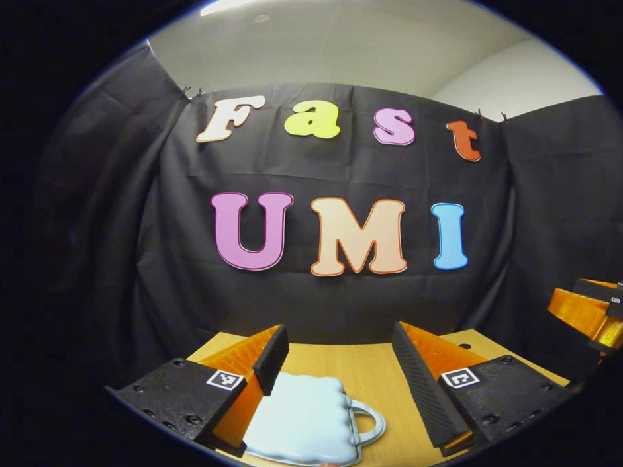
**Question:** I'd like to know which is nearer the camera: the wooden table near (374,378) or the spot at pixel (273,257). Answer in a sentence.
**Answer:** It looks like the wooden table near (374,378) is nearer.

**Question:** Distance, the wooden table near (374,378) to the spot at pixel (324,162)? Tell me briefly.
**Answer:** About 86.7 centimetres apart.

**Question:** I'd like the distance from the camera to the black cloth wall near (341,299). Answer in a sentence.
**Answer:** It's roughly 75.4 centimetres from the lens.

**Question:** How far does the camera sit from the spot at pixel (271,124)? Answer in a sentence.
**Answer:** The camera is 78.1 centimetres from the spot at pixel (271,124).

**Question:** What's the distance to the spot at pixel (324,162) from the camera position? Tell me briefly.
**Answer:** Close to 76.8 centimetres.

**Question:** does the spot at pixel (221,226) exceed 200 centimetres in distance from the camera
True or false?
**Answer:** false

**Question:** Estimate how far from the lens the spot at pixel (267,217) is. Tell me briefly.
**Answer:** 75.1 centimetres or so.

